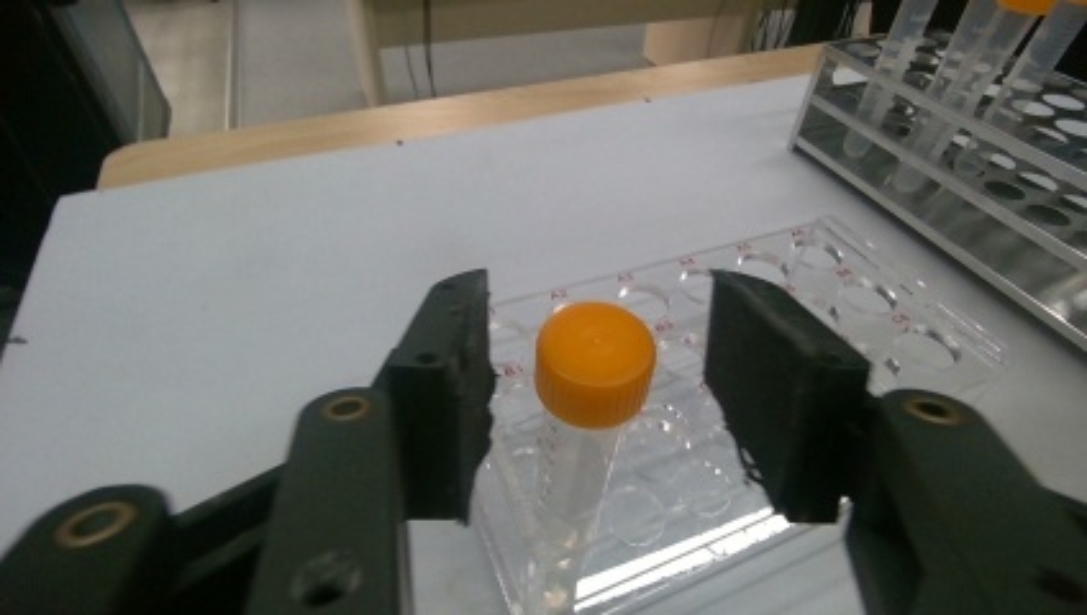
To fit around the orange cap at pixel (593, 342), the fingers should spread 1.9 cm.
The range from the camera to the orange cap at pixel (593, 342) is 9.5 cm.
